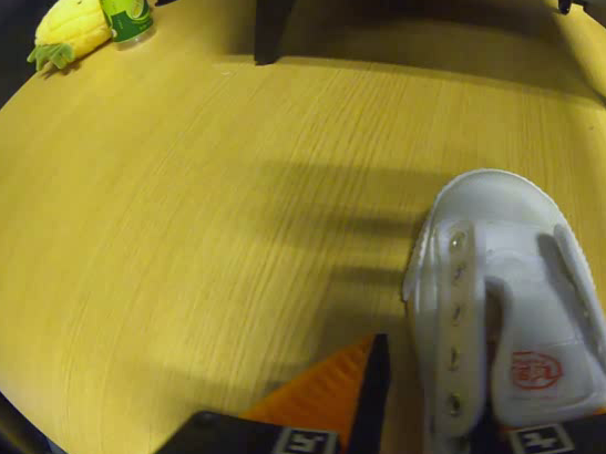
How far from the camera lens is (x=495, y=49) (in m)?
0.264

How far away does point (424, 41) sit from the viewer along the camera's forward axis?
0.921 ft

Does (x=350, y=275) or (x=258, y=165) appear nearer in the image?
(x=350, y=275)

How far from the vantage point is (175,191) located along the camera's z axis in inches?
9.59

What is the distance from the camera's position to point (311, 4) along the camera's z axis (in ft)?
1.146

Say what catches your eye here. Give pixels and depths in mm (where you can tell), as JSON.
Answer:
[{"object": "wooden tabletop", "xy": [172, 220], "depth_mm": 232}, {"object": "white canvas shoe", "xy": [511, 286]}, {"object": "yellow pineapple-shaped toy", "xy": [70, 32]}]

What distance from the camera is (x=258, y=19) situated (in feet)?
0.875

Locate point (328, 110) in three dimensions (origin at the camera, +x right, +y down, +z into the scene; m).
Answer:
(0.015, -0.097, 0.254)

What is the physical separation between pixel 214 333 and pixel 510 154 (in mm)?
225

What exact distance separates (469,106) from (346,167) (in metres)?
0.111

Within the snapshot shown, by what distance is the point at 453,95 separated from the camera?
0.241m

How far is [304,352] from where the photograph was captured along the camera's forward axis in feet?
0.588

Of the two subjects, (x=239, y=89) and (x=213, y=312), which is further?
(x=239, y=89)

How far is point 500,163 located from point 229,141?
190 millimetres

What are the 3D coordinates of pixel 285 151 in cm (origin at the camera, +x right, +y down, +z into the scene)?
(-1.4, -5.8, 24.2)

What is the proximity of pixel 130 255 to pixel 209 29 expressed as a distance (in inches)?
12.02

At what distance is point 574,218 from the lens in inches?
6.98
